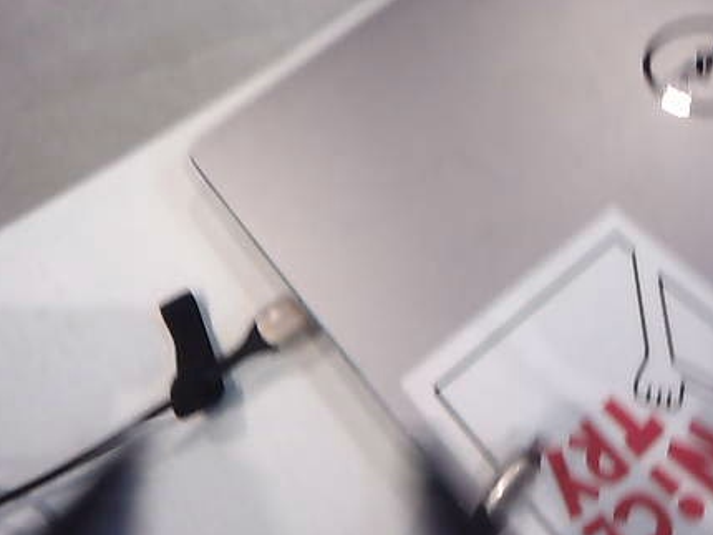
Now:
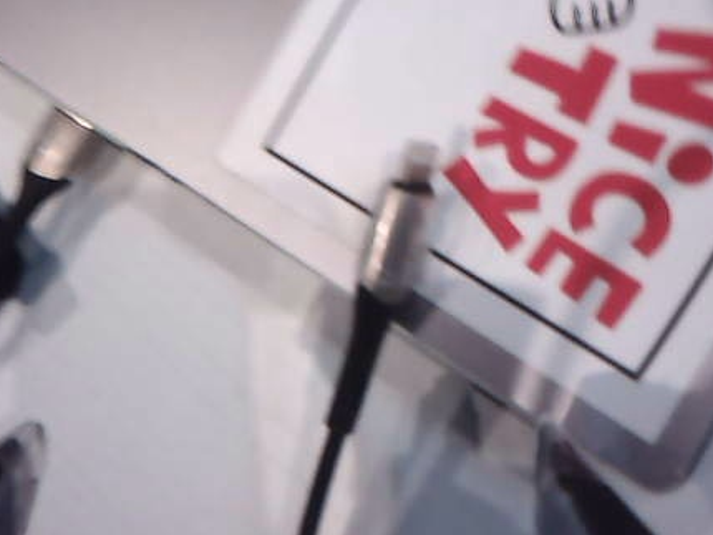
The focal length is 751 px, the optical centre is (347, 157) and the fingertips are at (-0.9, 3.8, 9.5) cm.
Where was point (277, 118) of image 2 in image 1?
[447, 374]
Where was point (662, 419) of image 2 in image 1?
out of view
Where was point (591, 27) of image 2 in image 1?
[655, 402]
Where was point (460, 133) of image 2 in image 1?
[563, 434]
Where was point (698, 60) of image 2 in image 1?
[710, 448]
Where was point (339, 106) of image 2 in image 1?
[490, 383]
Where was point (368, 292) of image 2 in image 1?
[485, 513]
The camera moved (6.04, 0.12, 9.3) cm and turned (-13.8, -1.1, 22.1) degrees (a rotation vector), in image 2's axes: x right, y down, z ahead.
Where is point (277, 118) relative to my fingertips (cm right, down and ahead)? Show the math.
In image 1: (447, 374)
Lens distortion: small
Without the rotation = (447, 374) rotated by (13.8, 1.1, -22.1) degrees = (496, 138)
Shift in x = 496 - 277 = 219 px
Pixels from centre = 496 - 347 = 149 px
Depth = (focal length · move right - pixels from centre · move ahead) / shift = (751 · 6.04 - 149 · 9.3) / 219 = (4536.04 - 1385.7) / 219 = 3150.34 / 219 = 14.4 cm
Right of the camera = (x - centre x) · depth / focal length = (277 - 347) · 14.4 / 751 = -1.3 cm
Down from the camera = (y - centre y) · depth / focal length = (118 - 157) · 14.4 / 751 = -0.7 cm
Offset = (right, down, depth) - fingertips = (-1.3, -0.7, 14.4) - (-0.9, 3.8, 9.5) = (-0.4, -4.5, 4.9) cm
Between the fingers? no
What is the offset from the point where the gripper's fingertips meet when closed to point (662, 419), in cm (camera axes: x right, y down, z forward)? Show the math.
In image 1: out of view, so can't triangulate
Depth ≈ 11.0 cm
Right of the camera = (x - centre x) · depth / focal length = (662 - 347) · 11.0 / 751 = 4.6 cm
Down from the camera = (y - centre y) · depth / focal length = (419 - 157) · 11.0 / 751 = 3.8 cm
Offset = (right, down, depth) - fingertips = (4.6, 3.8, 11.0) - (-0.9, 3.8, 9.5) = (5.5, 0.0, 1.5) cm
Between the fingers? no
